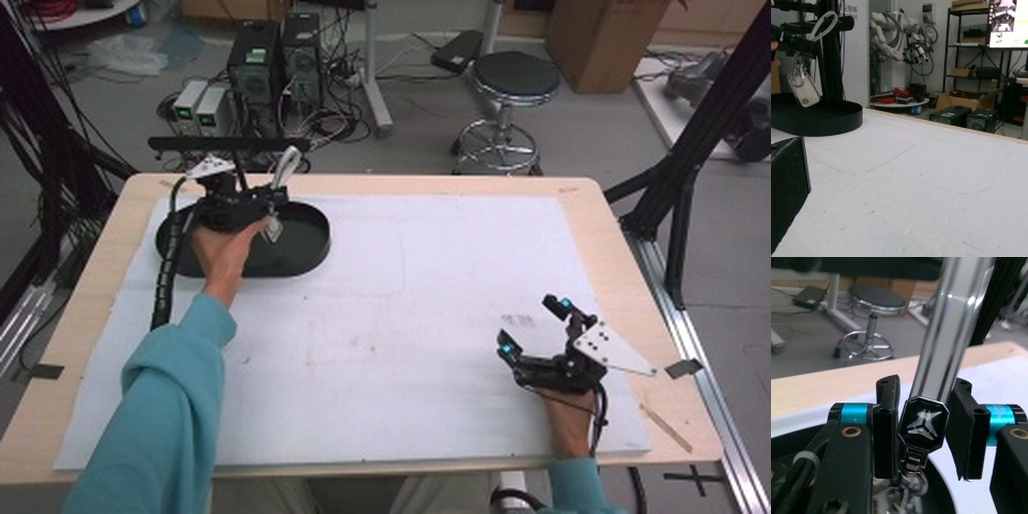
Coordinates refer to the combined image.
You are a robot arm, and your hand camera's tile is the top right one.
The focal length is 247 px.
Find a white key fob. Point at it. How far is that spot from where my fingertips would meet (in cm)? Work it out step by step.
Where the fingertips would meet: at (918, 150), depth ≈ 11.2 cm
White key fob: at (803, 90), depth ≈ 42.3 cm
Forward = object depth − fingertip depth = 42.3 − 11.2 = 31.1 cm
Right of the fingertips ≈ -17.3 cm
Down from the fingertips ≈ -8.5 cm
Straight-line distance = √(forward² + right² + down²) = √(31.1² + (-17.3)² + (-8.5)²) = 36.6 cm
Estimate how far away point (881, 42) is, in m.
2.865
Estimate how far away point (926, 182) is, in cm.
28.0
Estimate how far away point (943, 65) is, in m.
3.412
